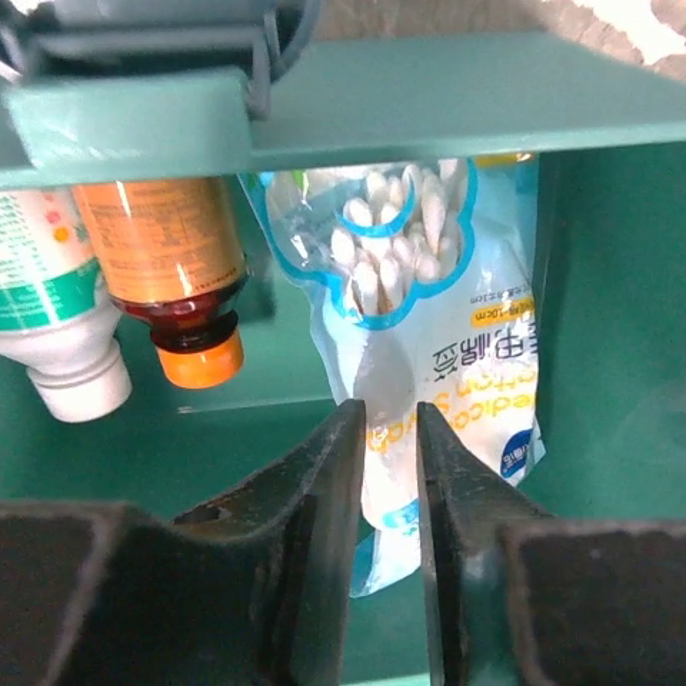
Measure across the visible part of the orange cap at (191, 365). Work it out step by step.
True size ≈ 2.7 cm
Edges: (164, 371), (243, 354)
Size in pixels = √((243 - 164)² + (371 - 354)²) = 81 px
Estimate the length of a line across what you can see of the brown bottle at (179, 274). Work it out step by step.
True size ≈ 4.0 cm
Edges: (113, 297), (241, 254)
Size in pixels = √((241 - 113)² + (297 - 254)²) = 135 px
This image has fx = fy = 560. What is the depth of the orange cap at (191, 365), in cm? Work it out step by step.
Depth = focal length · true size / size in pixels = 560 · 2.7 / 81 = 18.7 cm
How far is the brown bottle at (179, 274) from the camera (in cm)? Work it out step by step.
Depth = focal length · true size / size in pixels = 560 · 4.0 / 135 = 16.6 cm
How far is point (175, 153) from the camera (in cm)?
7.0
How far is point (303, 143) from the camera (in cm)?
7.3
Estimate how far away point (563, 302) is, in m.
0.214
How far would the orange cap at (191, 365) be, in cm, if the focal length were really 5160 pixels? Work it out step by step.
Depth = focal length · true size / size in pixels = 5160 · 2.7 / 81 = 172.0 cm
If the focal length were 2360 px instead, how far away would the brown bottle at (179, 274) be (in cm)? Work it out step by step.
Depth = focal length · true size / size in pixels = 2360 · 4.0 / 135 = 69.9 cm
